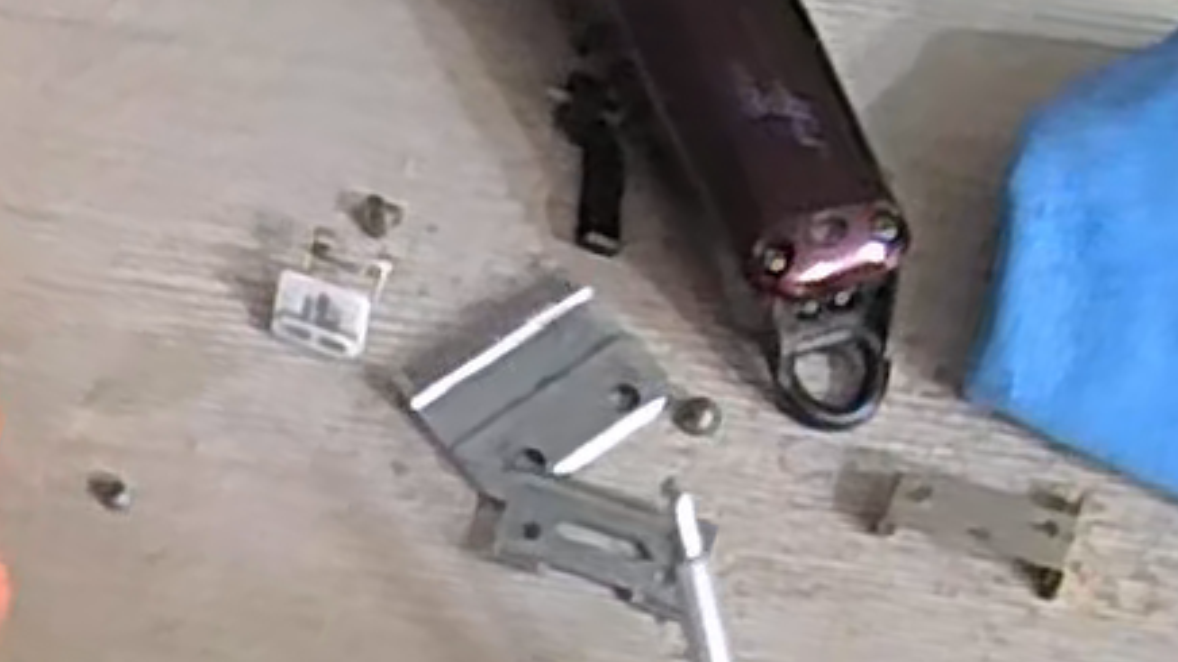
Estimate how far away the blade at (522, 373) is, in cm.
38.5
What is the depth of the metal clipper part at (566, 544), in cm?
37.2
